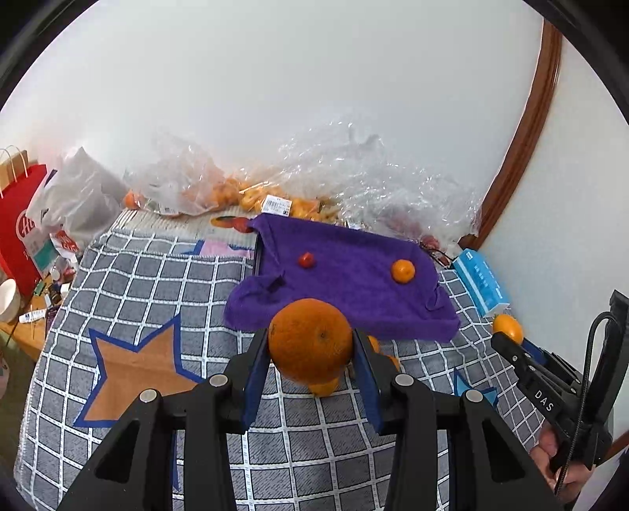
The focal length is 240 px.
[request] What is the distance between the spot at pixel (354, 167) and the spot at pixel (491, 190), measured point to point?
Options: 0.499 m | 0.223 m | 0.333 m
[reply] 0.499 m
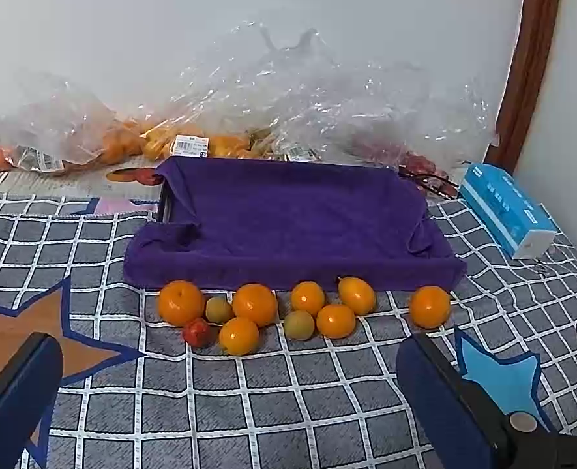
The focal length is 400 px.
[request] What is the distance between the spot at pixel (310, 241) and the spot at pixel (385, 272), measured point to point?
Options: 0.191 m | 0.365 m | 0.099 m
[reply] 0.099 m
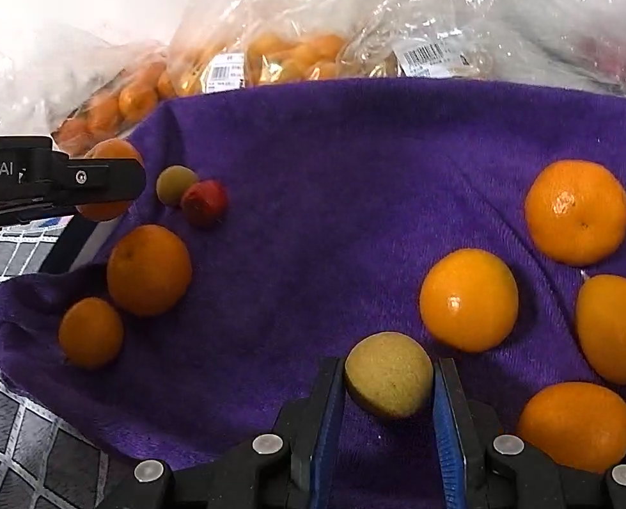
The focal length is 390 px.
[request] What is the distance between the spot at pixel (222, 464) and the spot at pixel (249, 234), measured point to point?
Options: 0.132 m | 0.075 m
[reply] 0.132 m
